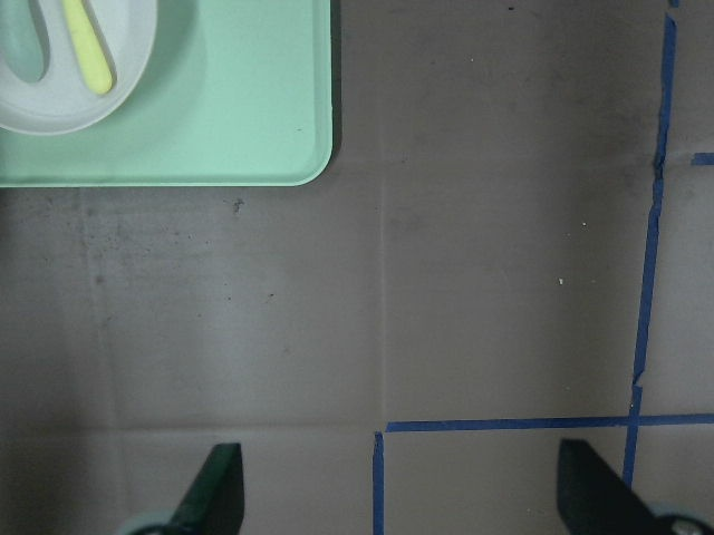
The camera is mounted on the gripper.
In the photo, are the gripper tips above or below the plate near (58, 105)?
Below.
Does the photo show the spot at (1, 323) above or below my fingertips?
Above.
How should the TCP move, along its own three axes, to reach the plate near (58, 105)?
Left by 10.1 in; up by 6.5 in; forward by 10.8 in.
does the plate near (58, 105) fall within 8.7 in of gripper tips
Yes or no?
No.
